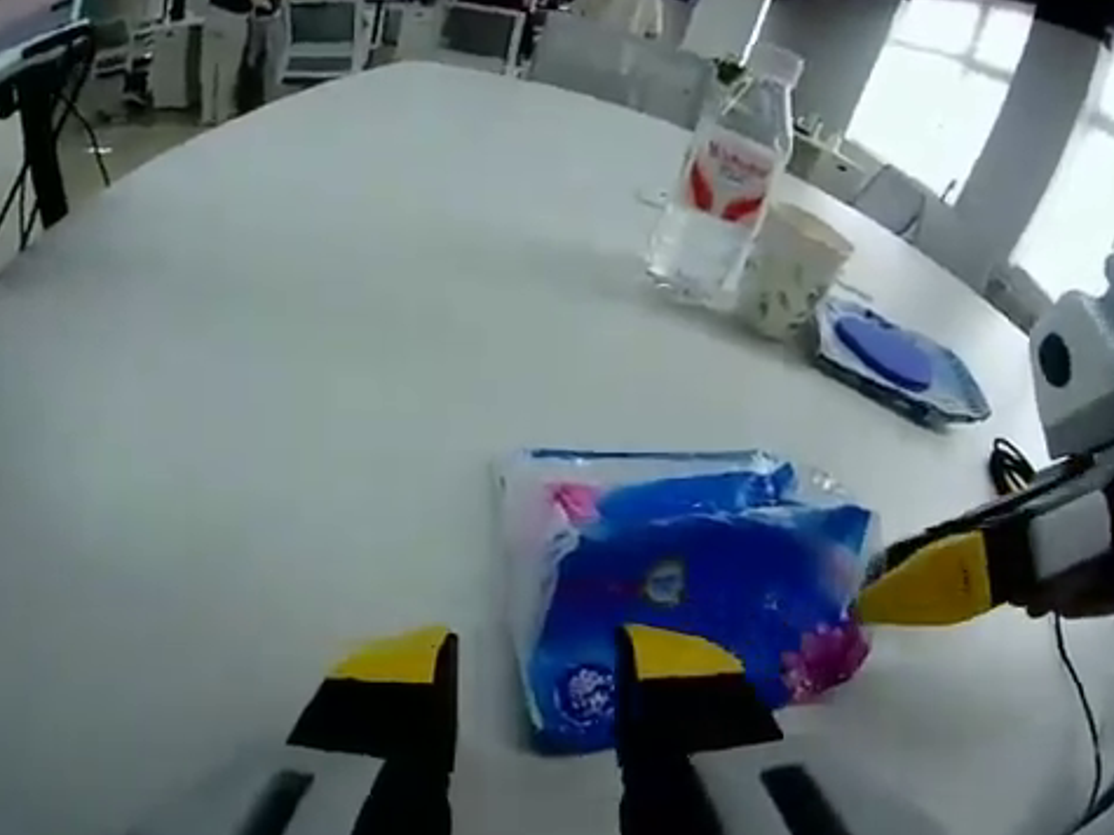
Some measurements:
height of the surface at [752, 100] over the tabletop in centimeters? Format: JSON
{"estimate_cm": 13.8}
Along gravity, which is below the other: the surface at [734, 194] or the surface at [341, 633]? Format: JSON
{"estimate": "surface at [341, 633]"}
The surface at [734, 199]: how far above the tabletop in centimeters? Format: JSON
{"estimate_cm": 7.9}
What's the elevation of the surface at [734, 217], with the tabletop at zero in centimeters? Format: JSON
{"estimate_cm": 6.9}
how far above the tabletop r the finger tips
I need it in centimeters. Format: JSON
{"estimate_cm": 2.4}
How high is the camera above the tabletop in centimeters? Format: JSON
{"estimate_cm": 14.6}
